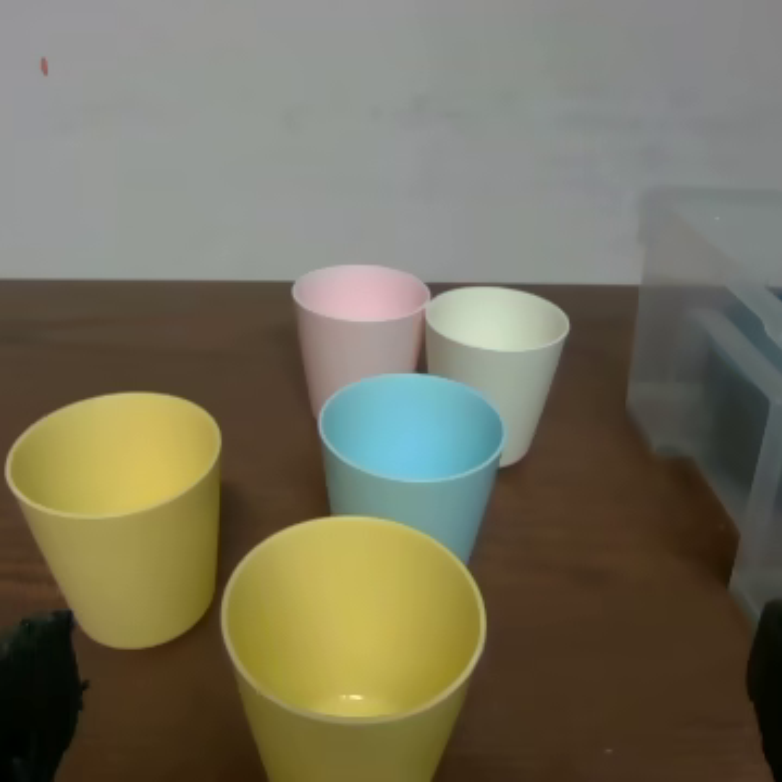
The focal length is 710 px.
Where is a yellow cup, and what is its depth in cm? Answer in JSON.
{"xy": [114, 468], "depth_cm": 29.3}
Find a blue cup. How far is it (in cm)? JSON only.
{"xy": [411, 433], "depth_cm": 32.2}
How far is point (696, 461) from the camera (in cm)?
40.2
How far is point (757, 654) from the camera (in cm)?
8.0
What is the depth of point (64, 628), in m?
0.09
